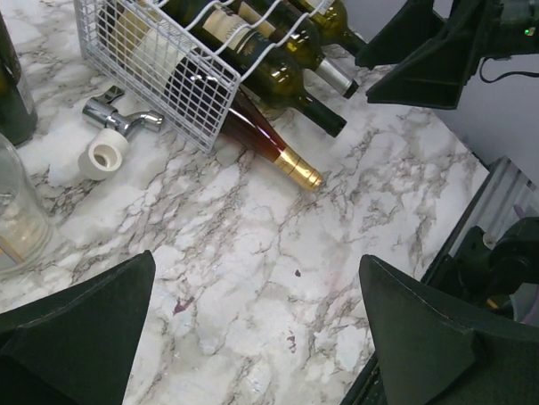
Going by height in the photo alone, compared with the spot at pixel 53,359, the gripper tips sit higher.
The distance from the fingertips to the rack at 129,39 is 36.4 cm.
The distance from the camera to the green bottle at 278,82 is 46.1 cm.
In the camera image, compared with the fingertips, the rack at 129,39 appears higher.
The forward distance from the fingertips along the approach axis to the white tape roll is 20.8 cm.
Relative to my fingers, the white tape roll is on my left.
